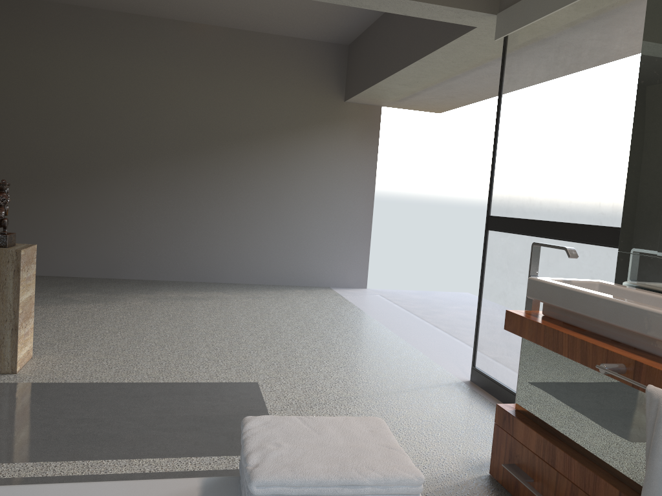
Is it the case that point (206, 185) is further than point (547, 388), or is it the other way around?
point (206, 185)

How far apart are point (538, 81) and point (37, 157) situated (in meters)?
7.53

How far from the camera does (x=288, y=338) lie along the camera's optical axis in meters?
4.46

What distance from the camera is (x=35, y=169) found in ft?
20.7

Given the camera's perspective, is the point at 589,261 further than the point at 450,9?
Yes

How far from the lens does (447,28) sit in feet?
13.9

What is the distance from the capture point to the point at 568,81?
5.33 m

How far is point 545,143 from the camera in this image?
5.48 meters

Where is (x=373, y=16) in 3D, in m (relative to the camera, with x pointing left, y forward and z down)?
(-0.44, 5.86, -2.31)

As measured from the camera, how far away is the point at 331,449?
1.10 m

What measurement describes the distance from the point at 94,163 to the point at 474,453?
540cm

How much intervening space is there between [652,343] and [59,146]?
246 inches

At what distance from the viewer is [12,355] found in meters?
3.18

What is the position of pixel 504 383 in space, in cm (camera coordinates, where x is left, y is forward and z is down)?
(-238, 787, 194)

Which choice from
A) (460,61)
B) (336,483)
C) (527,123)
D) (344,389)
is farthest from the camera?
(527,123)

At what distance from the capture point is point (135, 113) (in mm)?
6510

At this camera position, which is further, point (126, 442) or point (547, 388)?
point (126, 442)

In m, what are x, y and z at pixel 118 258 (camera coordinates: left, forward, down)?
(2.45, 6.61, 0.18)

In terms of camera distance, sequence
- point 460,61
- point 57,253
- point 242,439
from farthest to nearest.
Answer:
1. point 57,253
2. point 460,61
3. point 242,439

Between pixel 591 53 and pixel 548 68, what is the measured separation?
77cm

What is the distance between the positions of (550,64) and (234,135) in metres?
4.97

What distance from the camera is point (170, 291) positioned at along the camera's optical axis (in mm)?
6078

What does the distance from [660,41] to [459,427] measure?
1965 millimetres
